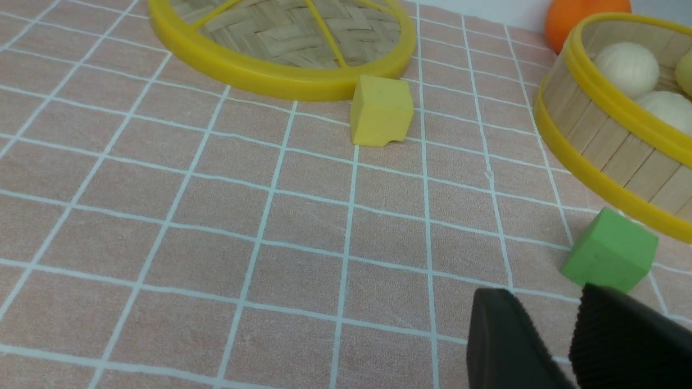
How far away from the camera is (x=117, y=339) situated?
223 mm

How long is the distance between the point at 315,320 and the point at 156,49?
0.25 meters

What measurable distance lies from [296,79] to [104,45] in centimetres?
14.3

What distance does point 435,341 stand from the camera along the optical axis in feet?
0.85

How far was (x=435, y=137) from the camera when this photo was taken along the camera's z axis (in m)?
0.39

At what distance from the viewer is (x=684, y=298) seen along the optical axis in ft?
1.07

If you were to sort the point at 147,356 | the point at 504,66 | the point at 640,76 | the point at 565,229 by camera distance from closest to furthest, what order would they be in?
the point at 147,356 → the point at 565,229 → the point at 640,76 → the point at 504,66

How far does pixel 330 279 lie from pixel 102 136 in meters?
0.16

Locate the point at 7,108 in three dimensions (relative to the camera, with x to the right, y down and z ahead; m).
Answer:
(-0.202, -0.051, 0.307)

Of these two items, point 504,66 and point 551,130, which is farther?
point 504,66

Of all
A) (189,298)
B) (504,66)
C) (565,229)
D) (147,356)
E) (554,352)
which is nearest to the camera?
(147,356)

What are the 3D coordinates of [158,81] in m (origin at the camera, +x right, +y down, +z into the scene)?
(-0.131, -0.079, 0.357)

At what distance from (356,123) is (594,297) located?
25.4 cm

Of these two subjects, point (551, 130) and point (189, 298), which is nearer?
point (189, 298)

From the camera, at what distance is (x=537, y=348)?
0.305 feet

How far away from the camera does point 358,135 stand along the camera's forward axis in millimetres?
352

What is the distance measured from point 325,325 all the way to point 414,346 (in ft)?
0.15

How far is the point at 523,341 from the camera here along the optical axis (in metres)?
0.09

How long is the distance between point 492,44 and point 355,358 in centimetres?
39.4

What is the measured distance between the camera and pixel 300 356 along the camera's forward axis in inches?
9.35

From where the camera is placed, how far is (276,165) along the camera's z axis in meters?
0.33

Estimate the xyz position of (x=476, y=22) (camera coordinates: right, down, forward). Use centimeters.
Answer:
(14.2, -18.7, 55.3)
